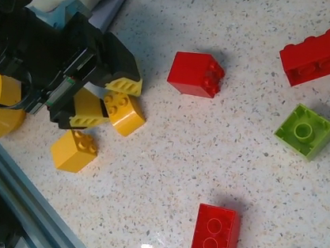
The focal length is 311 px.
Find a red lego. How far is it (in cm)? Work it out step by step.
Position in the image: (214, 236)
Opposite edges: (194, 233), (237, 241)
Size in pixels = sqrt((237 - 194)^2 + (241 - 233)^2) = 44 px
Physical size: about 3.5 cm
Depth = focal length * physical size / size in pixels = 311 * 3.5 / 44 = 24.7 cm
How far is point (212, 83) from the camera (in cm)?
28.9
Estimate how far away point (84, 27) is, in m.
0.27
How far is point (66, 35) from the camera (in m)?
0.28
